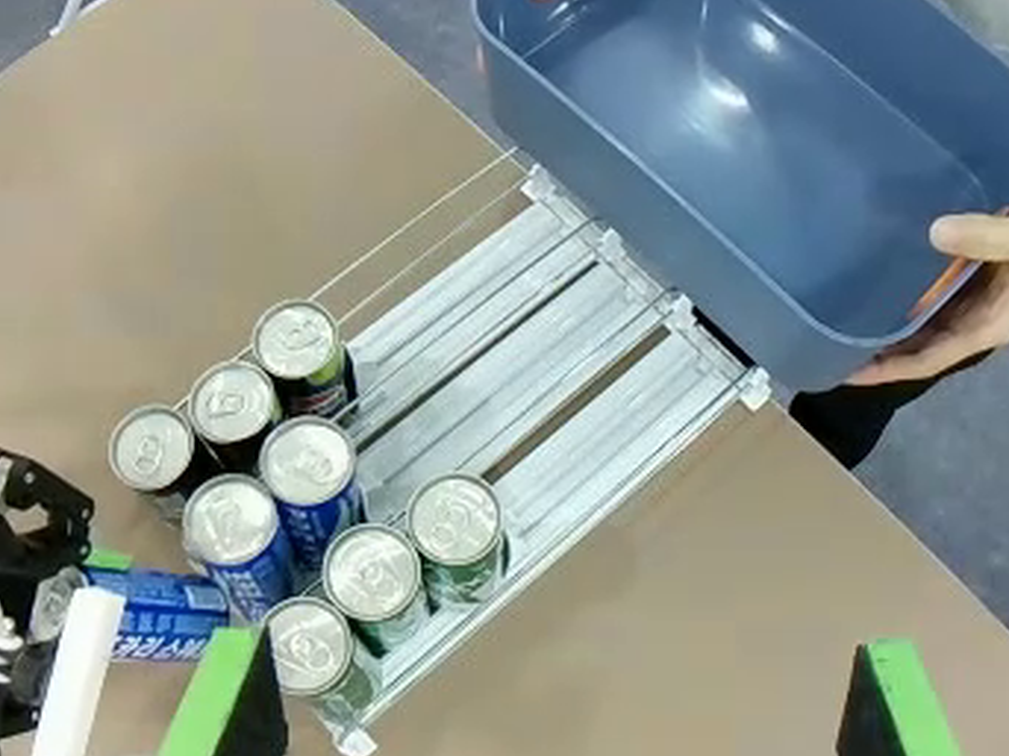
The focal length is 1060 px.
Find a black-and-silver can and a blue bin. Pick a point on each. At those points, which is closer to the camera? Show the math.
Black-and-silver can: at (460, 530), depth ≈ 55.6 cm
Blue bin: at (733, 80), depth ≈ 61.6 cm
Comparison: 55.6 < 61.6
Closer to the camera: black-and-silver can
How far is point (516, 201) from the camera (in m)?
0.805
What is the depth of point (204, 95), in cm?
84.3
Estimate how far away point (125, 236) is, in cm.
78.5
